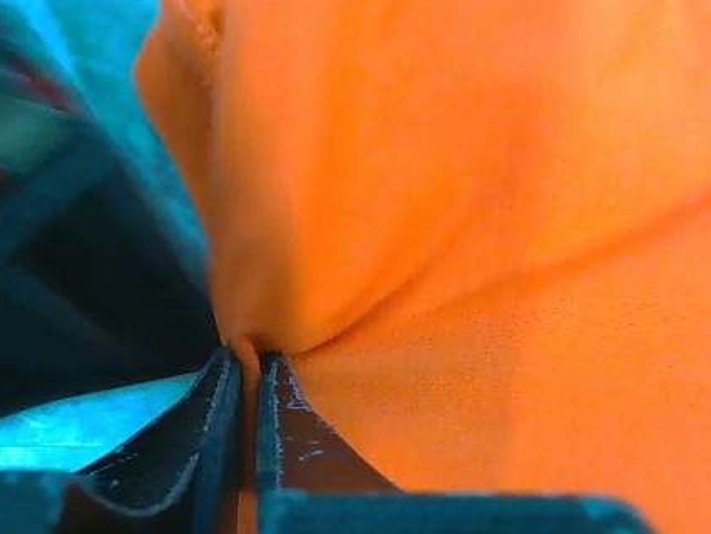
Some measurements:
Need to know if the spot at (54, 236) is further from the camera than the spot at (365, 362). no
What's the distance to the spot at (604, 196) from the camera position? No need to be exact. 17 cm
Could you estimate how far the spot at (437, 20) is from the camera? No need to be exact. 17 cm
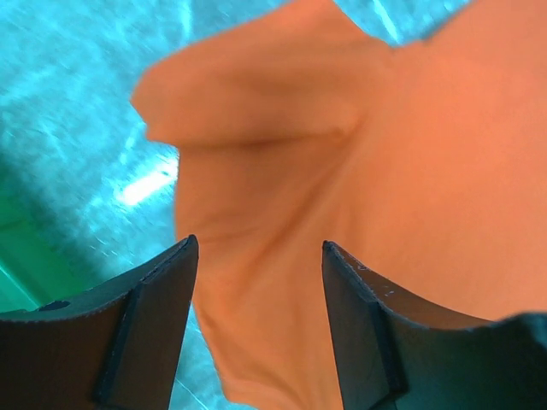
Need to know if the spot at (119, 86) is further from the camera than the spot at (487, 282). no
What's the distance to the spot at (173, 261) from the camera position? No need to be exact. 11 cm
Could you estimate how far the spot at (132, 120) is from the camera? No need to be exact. 22 cm
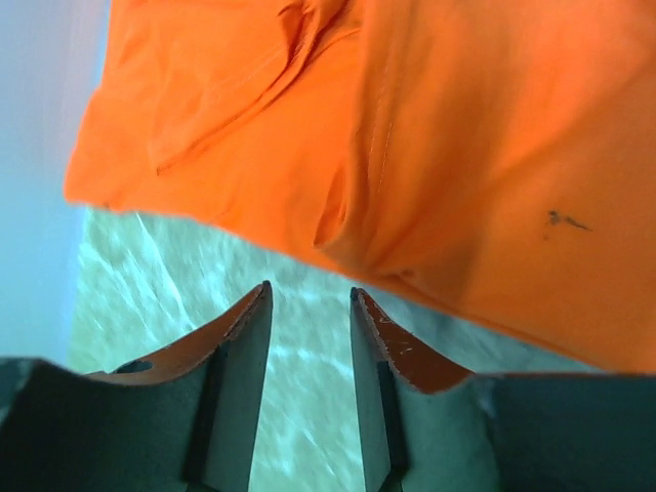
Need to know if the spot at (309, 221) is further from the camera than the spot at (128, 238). no
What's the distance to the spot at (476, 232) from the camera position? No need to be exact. 16 cm
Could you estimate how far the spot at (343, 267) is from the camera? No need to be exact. 19 cm
